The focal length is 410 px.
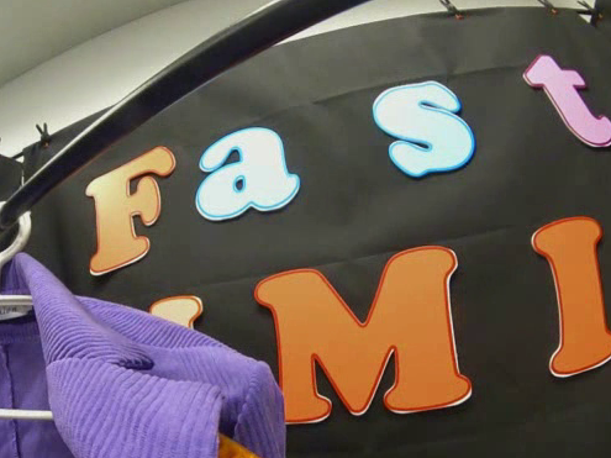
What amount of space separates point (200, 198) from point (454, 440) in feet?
2.53

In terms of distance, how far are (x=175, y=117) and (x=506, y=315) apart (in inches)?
36.67

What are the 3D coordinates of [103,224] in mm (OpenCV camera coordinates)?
(-518, -21, 926)

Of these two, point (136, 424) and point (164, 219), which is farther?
point (164, 219)

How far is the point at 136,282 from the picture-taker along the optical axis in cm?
83.7

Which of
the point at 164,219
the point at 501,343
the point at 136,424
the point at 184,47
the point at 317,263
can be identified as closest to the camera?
the point at 136,424

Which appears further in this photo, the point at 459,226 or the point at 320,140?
the point at 320,140

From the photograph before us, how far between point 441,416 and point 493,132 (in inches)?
24.01

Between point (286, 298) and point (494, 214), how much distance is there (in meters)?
0.44

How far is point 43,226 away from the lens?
3.270 feet

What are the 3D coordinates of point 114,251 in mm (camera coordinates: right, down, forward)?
(-465, 58, 885)

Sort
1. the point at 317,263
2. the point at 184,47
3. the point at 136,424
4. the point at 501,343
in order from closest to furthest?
1. the point at 136,424
2. the point at 501,343
3. the point at 317,263
4. the point at 184,47

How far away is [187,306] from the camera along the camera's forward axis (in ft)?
2.56

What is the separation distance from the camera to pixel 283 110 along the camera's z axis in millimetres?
898

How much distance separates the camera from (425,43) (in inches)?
33.97

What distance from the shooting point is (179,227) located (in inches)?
33.70

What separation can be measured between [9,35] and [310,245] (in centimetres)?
228.6

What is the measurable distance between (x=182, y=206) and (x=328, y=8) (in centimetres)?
80.9

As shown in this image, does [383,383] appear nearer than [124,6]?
Yes

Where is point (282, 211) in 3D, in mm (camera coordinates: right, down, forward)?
(-46, -39, 803)

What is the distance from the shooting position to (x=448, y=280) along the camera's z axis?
0.67 metres

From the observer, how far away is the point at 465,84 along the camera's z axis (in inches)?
31.43

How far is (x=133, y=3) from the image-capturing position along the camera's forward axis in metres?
1.71
